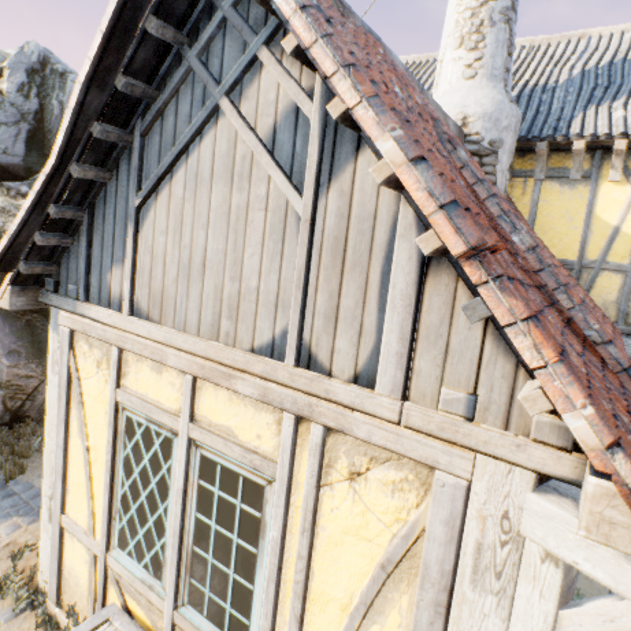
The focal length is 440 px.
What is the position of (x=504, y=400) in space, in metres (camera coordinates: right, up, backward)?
(0.84, -0.37, -2.02)

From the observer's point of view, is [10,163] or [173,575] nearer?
[173,575]

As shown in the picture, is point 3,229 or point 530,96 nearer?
point 3,229

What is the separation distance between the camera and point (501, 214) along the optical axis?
3.76 metres

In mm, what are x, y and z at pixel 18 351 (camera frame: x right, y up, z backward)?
(-5030, -591, -7264)

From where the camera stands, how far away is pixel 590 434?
1658mm

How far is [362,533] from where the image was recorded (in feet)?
7.99

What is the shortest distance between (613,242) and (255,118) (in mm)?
6693

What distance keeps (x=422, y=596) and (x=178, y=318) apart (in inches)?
87.1

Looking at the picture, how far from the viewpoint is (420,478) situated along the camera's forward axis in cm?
223

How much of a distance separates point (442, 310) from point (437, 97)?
629 centimetres

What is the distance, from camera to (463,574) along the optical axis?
2164mm

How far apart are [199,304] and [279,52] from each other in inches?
65.7

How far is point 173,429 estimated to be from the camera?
3.16 metres

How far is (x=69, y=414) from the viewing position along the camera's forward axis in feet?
13.0

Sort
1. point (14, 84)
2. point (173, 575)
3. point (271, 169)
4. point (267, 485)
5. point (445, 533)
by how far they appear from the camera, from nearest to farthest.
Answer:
point (445, 533) < point (271, 169) < point (267, 485) < point (173, 575) < point (14, 84)

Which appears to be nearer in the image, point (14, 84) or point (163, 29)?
point (163, 29)

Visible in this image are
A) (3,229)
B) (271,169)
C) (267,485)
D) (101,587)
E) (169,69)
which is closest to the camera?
(271,169)

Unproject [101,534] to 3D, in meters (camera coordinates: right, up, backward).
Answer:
(-1.81, -1.85, -3.75)

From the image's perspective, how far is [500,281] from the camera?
1.78 meters

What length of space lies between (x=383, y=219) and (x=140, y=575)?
337 centimetres

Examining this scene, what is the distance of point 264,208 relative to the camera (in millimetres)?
2641

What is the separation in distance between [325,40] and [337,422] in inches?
73.4
